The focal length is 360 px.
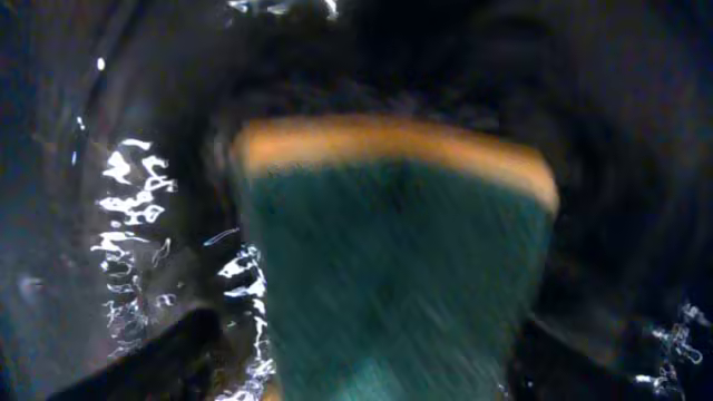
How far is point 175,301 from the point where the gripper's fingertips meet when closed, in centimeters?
5.0

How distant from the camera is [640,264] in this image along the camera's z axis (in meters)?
0.08

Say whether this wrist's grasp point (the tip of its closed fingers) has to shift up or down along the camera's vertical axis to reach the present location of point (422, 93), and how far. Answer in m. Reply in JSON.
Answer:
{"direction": "up", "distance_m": 0.056}

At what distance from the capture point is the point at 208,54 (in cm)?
7.5

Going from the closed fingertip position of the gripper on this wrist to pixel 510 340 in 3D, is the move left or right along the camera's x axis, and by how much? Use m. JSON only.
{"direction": "right", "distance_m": 0.034}

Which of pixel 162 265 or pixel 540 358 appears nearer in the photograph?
pixel 540 358

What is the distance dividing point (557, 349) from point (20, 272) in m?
0.14

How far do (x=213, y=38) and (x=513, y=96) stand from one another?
62 mm

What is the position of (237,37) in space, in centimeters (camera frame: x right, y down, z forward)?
(-2.5, -3.3, 7.3)

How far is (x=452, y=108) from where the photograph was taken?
7.5 centimetres

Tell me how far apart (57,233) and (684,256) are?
0.15 metres

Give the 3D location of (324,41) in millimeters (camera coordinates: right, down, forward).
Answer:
(-7, -32, 72)

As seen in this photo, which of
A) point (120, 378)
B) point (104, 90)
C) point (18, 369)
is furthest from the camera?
point (18, 369)

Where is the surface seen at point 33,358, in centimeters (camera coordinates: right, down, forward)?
(-10.0, 4.8, 11.0)

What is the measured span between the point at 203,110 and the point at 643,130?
9.3 centimetres

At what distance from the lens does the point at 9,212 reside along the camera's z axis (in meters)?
0.09

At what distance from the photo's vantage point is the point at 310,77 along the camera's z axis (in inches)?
2.94

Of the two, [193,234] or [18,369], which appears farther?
[18,369]

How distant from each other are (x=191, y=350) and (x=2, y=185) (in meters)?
0.07

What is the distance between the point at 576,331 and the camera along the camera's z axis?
0.297 feet

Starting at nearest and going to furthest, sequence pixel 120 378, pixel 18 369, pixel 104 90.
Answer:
pixel 120 378, pixel 104 90, pixel 18 369

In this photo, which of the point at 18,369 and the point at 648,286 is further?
the point at 18,369

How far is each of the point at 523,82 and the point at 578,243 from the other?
3.9 cm

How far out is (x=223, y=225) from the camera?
8.9 centimetres

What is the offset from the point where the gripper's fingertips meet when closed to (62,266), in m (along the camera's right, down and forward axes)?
(-0.080, -0.016, 0.002)

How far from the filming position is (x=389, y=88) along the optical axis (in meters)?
0.07

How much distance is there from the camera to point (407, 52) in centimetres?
7.2
